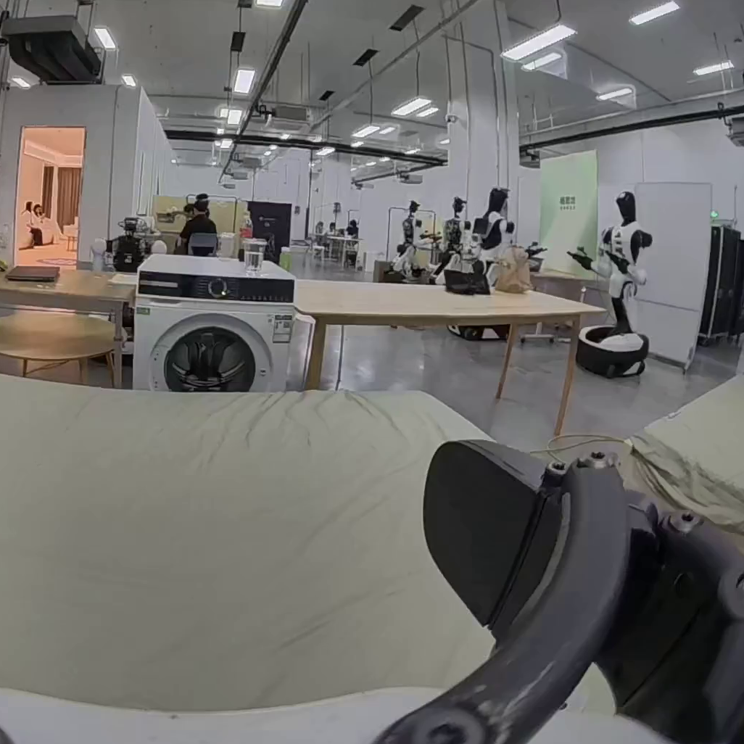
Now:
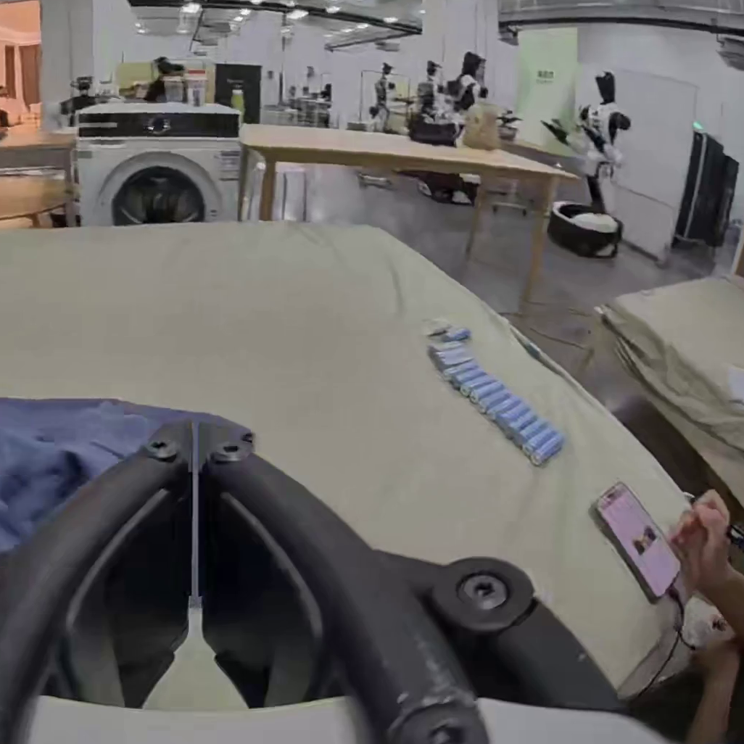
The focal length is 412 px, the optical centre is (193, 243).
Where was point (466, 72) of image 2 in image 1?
[493, 208]
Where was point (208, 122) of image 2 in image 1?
[265, 288]
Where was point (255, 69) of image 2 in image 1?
[286, 207]
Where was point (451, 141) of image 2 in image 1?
[485, 287]
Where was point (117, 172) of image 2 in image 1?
[172, 330]
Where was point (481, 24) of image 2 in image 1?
[503, 153]
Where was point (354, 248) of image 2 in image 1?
[408, 419]
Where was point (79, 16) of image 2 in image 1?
[121, 147]
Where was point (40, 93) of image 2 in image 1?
[77, 218]
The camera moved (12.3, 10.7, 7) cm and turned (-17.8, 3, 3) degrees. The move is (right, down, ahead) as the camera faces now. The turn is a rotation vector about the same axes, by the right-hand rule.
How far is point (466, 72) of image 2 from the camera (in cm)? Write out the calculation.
Same point in image 1: (493, 208)
Lens distortion: too large to triangulate
Depth by eye ~ 331.7 cm
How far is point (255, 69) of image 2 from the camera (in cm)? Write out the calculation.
Same point in image 1: (286, 207)
Lens distortion: too large to triangulate
Depth by eye ~ 730.9 cm
